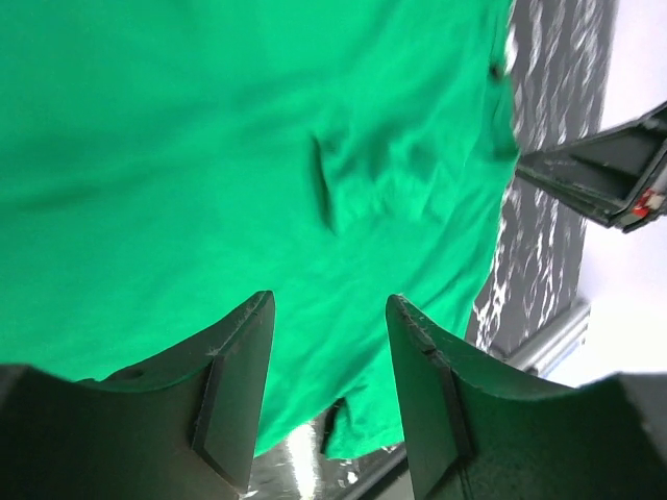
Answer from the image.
Looking at point (252, 413) and point (473, 42), the camera sits closer to point (252, 413).
The depth of point (391, 246) minus the depth of point (22, 156) comes out to 0.16 m.
Checking point (66, 252) against point (519, 289), the one with less depth is point (66, 252).
